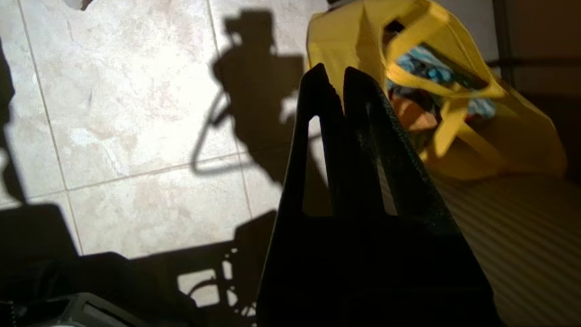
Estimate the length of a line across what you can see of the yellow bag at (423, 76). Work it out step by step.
Real size: about 34.4 cm
Edge pixels: (341, 7), (536, 173)
Apparent size = sqrt((536 - 341)^2 + (173 - 7)^2) = 256 px
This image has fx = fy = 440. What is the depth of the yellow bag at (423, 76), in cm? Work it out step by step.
Distance from the camera = focal length * real size / apparent size = 440 * 34.4 / 256 = 59.1 cm
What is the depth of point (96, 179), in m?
0.769
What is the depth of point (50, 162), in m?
0.751
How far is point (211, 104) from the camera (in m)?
0.796
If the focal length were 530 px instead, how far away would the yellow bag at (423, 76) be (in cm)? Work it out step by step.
Distance from the camera = focal length * real size / apparent size = 530 * 34.4 / 256 = 71.2 cm
